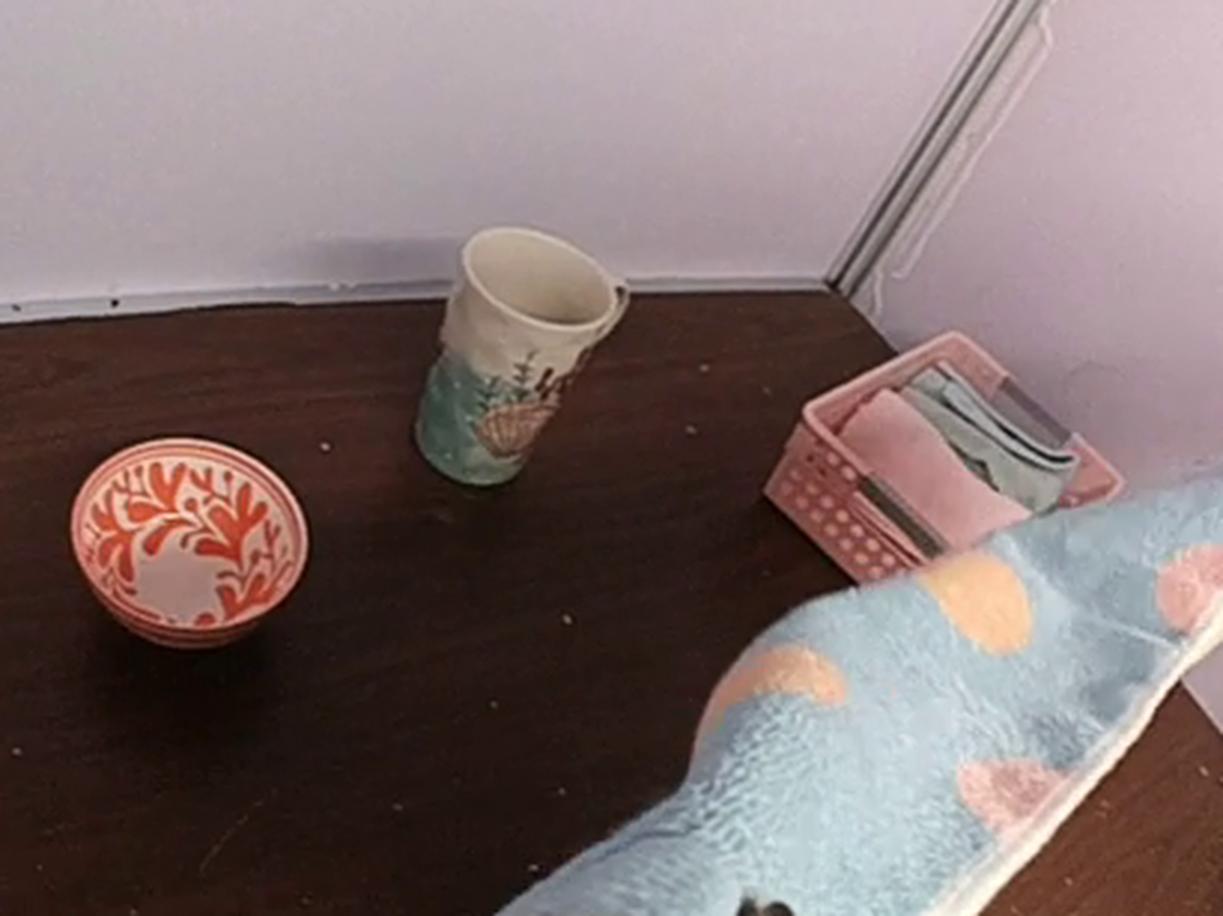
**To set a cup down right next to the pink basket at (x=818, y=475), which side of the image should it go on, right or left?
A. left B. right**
B

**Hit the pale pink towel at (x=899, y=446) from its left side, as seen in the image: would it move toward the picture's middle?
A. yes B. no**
B

